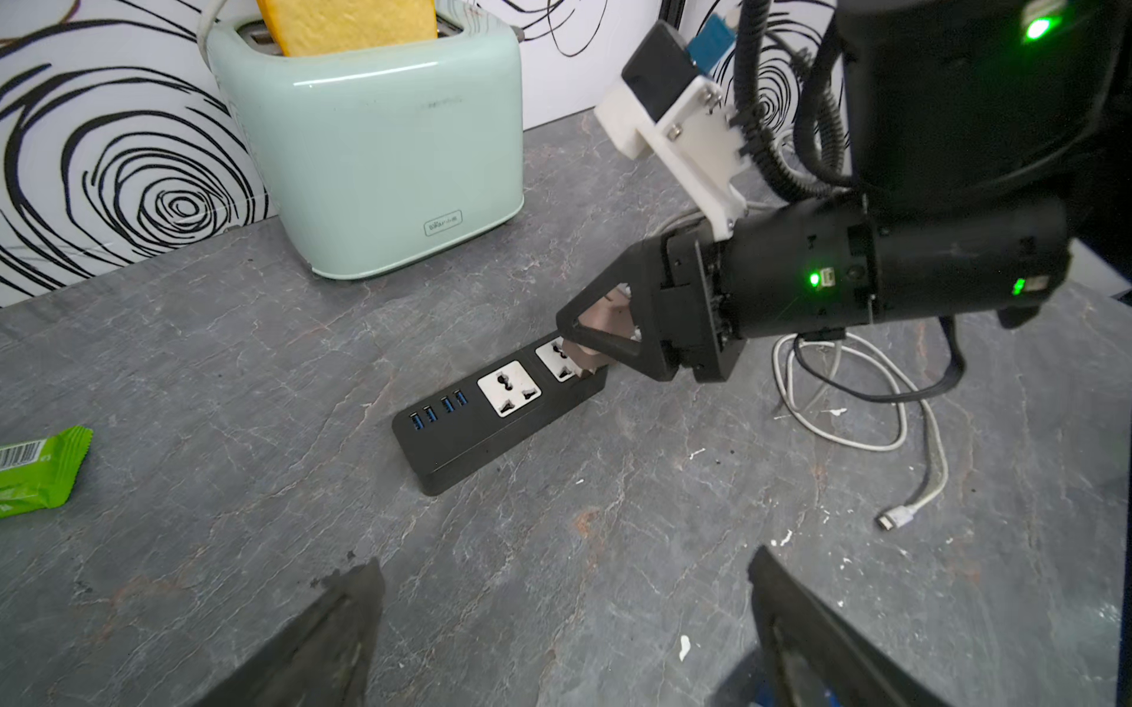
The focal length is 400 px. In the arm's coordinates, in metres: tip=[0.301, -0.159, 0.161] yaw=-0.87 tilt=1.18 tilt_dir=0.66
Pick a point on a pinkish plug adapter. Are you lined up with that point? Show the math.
Pinkish plug adapter: pixel (604, 327)
Where the gripper would land, going straight down: (537, 659)
Error right in the image ≈ 0.029 m
Error up in the image ≈ 0.138 m
Image right, in the arm's axes = (cos(yaw), sin(yaw)) = (cos(-0.87), sin(-0.87)) = (0.645, -0.764)
Image up, in the arm's axes = (-sin(yaw), cos(yaw)) = (0.764, 0.645)
Move = error right × image right + error up × image up = 0.029 × (0.645, -0.764) + 0.138 × (0.764, 0.645) = (0.124, 0.067) m
New position = tip + move = (0.301, -0.159) + (0.124, 0.067) = (0.425, -0.092) m
Distance to move = √(0.124² + 0.067²) = 0.141 m
Lined up (within 0.02 m)? 0.141 ≥ 0.02, so no
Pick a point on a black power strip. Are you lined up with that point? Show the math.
Black power strip: pixel (490, 422)
Where the gripper would land, going straight down: (537, 659)
Error right in the image ≈ -0.037 m
Error up in the image ≈ 0.116 m
Image right, in the arm's axes = (cos(yaw), sin(yaw)) = (cos(-0.87), sin(-0.87)) = (0.645, -0.764)
Image up, in the arm's axes = (-sin(yaw), cos(yaw)) = (0.764, 0.645)
Move = error right × image right + error up × image up = -0.037 × (0.645, -0.764) + 0.116 × (0.764, 0.645) = (0.065, 0.103) m
New position = tip + move = (0.301, -0.159) + (0.065, 0.103) = (0.366, -0.056) m
Distance to move = √(0.065² + 0.103²) = 0.122 m
Lined up (within 0.02 m)? 0.122 ≥ 0.02, so no
